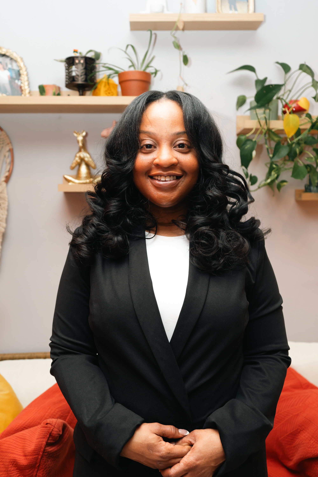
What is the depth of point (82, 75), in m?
1.524
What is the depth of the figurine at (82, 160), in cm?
162.9
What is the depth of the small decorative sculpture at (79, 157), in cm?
162.9
